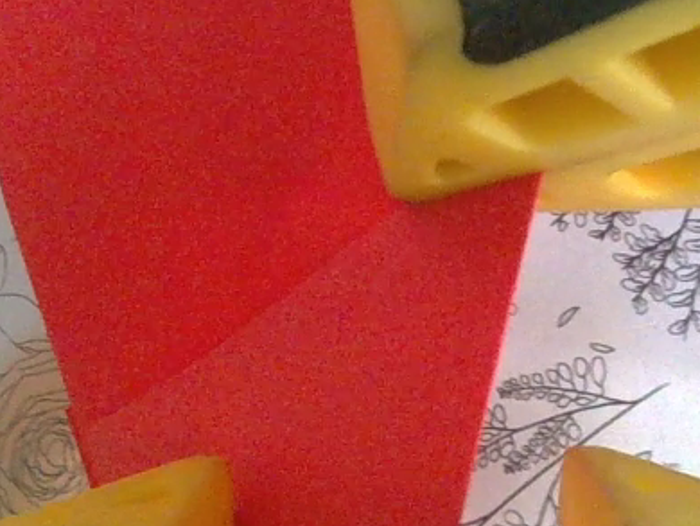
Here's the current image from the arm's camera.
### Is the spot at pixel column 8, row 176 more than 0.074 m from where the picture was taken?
yes

